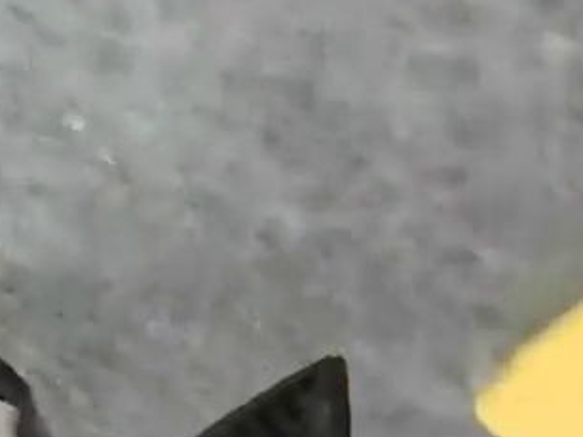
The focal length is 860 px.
The depth of the point at (488, 399) is 11.8cm.
The point at (192, 67) has a depth from the camera of 11.3cm.
The distance of the point at (342, 285) from the point at (188, 194) is about 2.5cm.
As the crow flies, the point at (488, 399) to the point at (338, 59) is 5.1cm.
The distance from the camera to the point at (338, 59) is 10.7cm.
